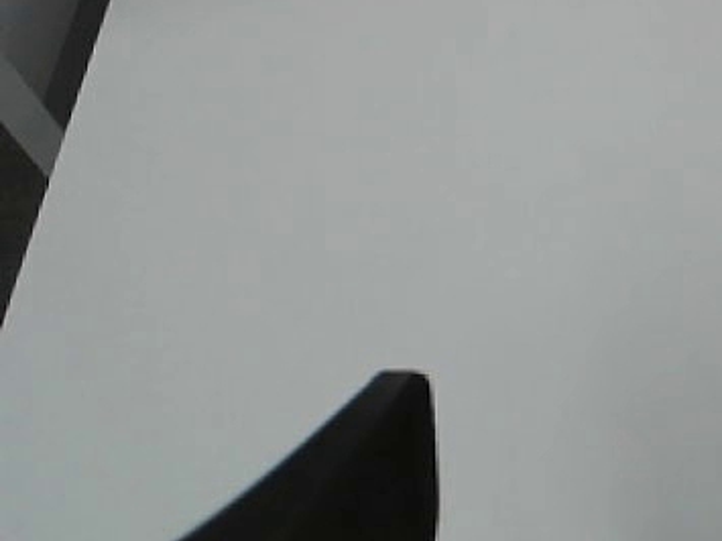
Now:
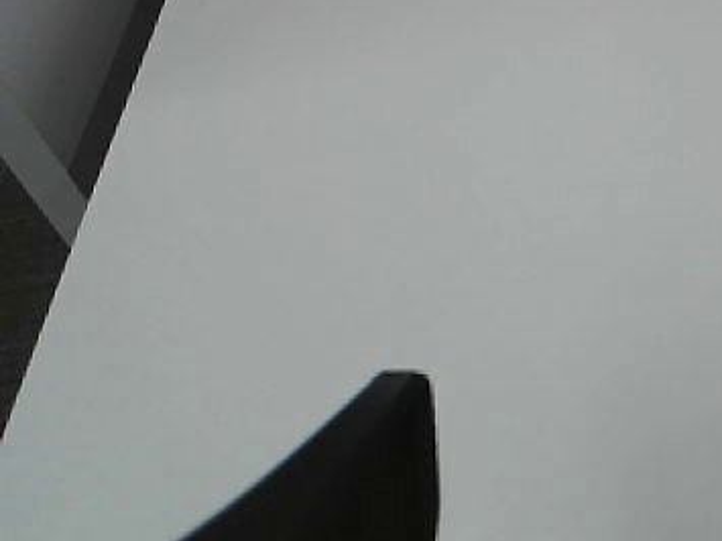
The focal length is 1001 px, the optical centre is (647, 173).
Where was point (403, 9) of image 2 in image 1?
out of view
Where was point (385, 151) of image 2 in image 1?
[370, 82]
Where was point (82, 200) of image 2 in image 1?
[59, 129]
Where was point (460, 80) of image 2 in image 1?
[447, 6]
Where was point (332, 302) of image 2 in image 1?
[319, 241]
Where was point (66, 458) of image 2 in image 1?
[51, 402]
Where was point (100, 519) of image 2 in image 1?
[89, 464]
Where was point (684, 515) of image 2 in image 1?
[680, 461]
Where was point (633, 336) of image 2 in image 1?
[628, 278]
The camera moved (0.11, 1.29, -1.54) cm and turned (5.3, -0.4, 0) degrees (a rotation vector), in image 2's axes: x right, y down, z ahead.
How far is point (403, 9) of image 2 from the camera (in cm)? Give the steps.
Match in image 1: out of view, so can't triangulate
Estimated depth ≈ 62.1 cm
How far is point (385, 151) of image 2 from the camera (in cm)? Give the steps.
Match in image 1: (370, 82)
Lens distortion: small
With the camera's turn undone = (370, 82) rotated by (-5.3, 0.4, 0) degrees = (379, 175)
Parallax in y = 175 − 151 = 24 px
Pixels from centre = 175 − 173 = 2 px
Depth = (focal length × move down − pixels from centre × move ahead) ÷ parallax = (1001 × 1.29 − 2 × (-1.54)) ÷ 24 = (1291.29 − (-3.08)) ÷ 24 = 1294.37 ÷ 24 = 53.9 cm
